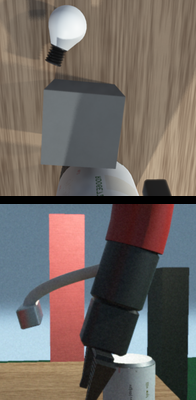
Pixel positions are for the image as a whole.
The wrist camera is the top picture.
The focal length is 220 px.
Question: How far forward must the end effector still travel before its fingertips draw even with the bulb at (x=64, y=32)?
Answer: Moving straight along its axis, the tool tip reaches the level of the bulb at (x=64, y=32) after 7.4 centimeters.

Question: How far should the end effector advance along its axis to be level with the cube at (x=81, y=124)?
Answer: Looking down the gripper's axis, the fingertips are behind the cube at (x=81, y=124) by 3.7 centimeters.

